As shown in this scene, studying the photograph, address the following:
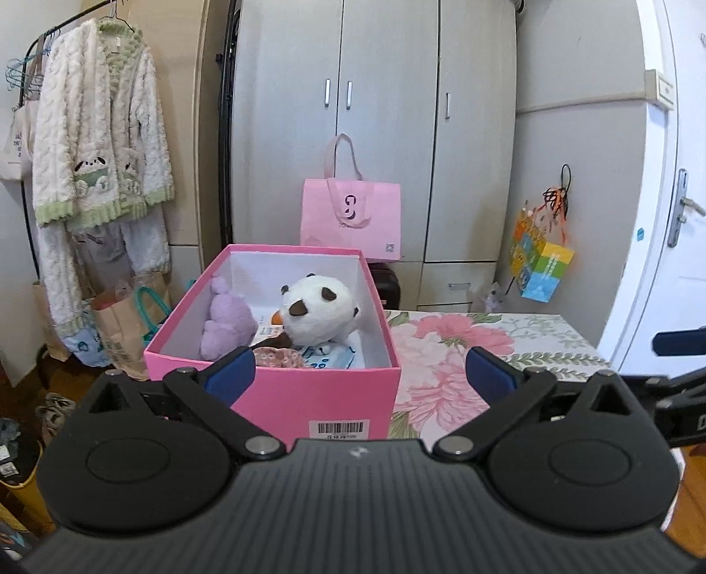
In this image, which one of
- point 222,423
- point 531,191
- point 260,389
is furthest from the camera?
point 531,191

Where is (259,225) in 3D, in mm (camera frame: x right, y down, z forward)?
(-336, -163, 1103)

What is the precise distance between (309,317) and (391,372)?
0.425ft

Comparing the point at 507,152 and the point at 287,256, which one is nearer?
the point at 287,256

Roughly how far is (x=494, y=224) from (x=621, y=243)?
63.3cm

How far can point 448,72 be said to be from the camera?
100.0 cm

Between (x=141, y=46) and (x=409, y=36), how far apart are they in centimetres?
93.5

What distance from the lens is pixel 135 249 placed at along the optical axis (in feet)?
3.40

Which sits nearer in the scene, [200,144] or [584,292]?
[584,292]

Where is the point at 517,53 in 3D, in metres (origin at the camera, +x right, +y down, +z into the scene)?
(0.680, -0.922, 1.040)

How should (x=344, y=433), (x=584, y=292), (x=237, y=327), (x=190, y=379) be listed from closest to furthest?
(x=190, y=379) < (x=344, y=433) < (x=237, y=327) < (x=584, y=292)

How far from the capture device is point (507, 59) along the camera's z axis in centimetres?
100.0

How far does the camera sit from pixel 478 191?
3.898ft

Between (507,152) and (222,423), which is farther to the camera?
(507,152)

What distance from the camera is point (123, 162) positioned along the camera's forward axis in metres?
0.80

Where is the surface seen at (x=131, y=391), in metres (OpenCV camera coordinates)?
(-0.061, 0.033, 0.070)

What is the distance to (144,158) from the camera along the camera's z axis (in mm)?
893

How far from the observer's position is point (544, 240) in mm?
837

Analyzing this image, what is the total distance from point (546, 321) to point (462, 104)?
2.861 feet

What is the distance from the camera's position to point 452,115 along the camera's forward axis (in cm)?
106.5

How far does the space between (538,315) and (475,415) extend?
0.33m

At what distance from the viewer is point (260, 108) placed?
3.149 feet

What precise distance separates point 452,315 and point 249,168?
0.82 meters
